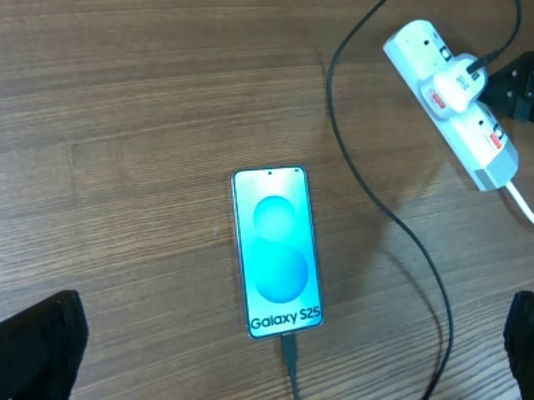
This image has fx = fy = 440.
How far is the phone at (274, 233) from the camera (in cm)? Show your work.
True span ≈ 14.5 cm
Edge pixels: (267, 168), (286, 332)
Span in pixels = sqrt((286 - 267)^2 + (332 - 168)^2) = 165 px
Distance from the camera = focal length * true span / span in pixels = 440 * 14.5 / 165 = 38.7 cm
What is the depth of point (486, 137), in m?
0.483
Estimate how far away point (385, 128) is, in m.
0.467
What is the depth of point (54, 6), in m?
0.367
